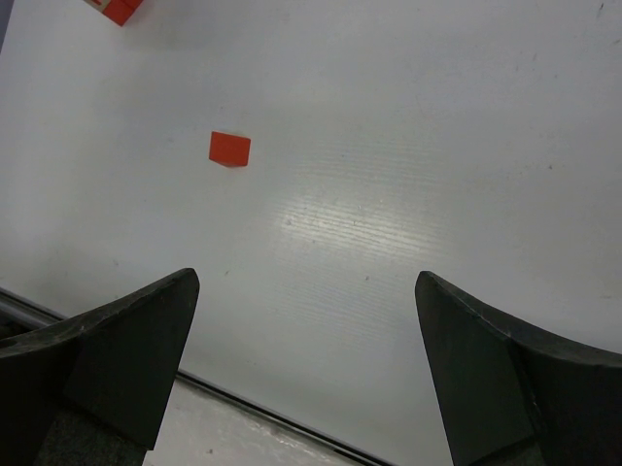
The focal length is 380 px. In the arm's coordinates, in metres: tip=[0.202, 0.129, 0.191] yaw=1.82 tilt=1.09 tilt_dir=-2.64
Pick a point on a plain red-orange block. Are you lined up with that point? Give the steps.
Plain red-orange block: at (229, 149)
Going straight down, the gripper lands at: (408, 286)
Gap right in the image ≈ -0.170 m
Gap up in the image ≈ 0.136 m
Image right, in the arm's axes = (cos(yaw), sin(yaw)) = (cos(1.82), sin(1.82)) = (-0.247, 0.969)
Image up, in the arm's axes = (-sin(yaw), cos(yaw)) = (-0.969, -0.247)
Move = gap right × image right + gap up × image up = -0.170 × (-0.247, 0.969) + 0.136 × (-0.969, -0.247) = (-0.090, -0.198) m
New position = tip + move = (0.202, 0.129) + (-0.090, -0.198) = (0.112, -0.069) m
Distance to move = √((-0.090)² + (-0.198)²) = 0.217 m
Lined up (within 0.02 m)? 0.217 ≥ 0.02, so no
